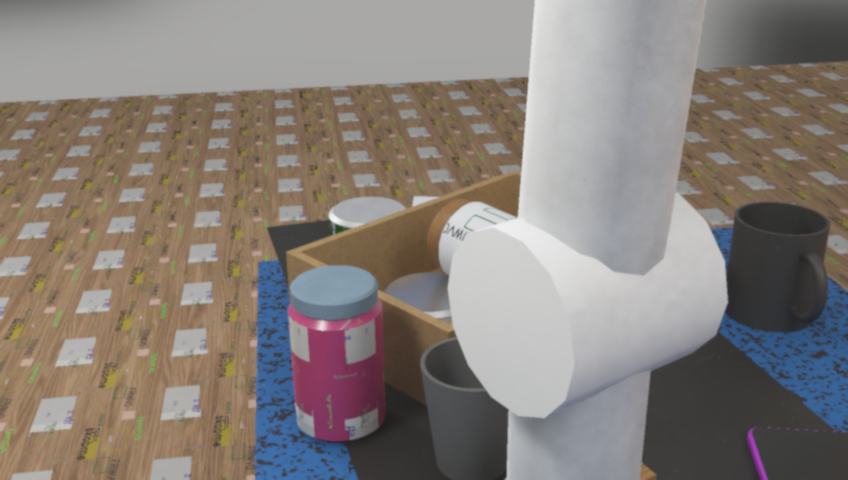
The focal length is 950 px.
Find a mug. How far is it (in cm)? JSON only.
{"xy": [777, 267], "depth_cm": 81.5}
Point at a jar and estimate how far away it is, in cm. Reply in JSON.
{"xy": [337, 353], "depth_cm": 65.8}
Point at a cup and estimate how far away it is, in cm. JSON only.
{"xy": [463, 416], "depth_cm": 62.0}
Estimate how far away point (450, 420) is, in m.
0.627
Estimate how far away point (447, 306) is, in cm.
80.8
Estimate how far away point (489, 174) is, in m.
3.973
